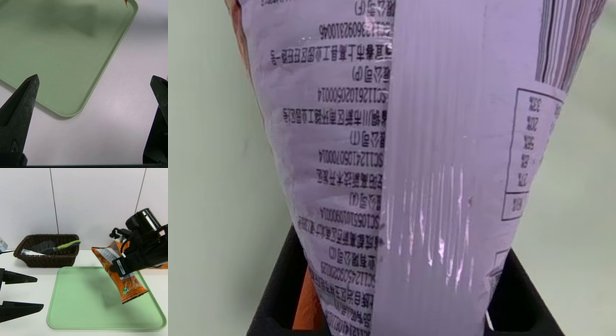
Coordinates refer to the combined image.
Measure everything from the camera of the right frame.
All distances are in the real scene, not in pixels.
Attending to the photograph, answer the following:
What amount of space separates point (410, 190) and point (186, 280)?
18.9 centimetres

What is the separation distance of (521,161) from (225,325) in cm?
19.4

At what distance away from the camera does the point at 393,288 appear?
2.65 inches

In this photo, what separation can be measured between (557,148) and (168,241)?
0.189m

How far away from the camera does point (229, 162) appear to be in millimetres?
217

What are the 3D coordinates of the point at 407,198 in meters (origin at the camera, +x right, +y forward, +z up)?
(0.002, 0.065, -0.004)

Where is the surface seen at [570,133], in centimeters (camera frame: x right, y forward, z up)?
(8.0, 22.3, 1.5)

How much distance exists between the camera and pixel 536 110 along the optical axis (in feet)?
0.225

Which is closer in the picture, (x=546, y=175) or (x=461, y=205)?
(x=461, y=205)

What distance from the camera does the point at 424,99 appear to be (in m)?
0.063

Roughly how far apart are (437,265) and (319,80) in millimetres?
31

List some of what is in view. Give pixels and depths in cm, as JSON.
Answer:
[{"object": "white label panel", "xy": [414, 122], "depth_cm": 6.3}]

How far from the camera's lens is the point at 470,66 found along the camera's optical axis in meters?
0.064

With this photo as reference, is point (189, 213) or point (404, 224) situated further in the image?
point (189, 213)

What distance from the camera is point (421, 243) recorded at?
66 millimetres

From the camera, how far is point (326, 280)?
0.072 meters

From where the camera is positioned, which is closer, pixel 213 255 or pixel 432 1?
pixel 432 1

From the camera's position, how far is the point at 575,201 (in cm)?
22.3
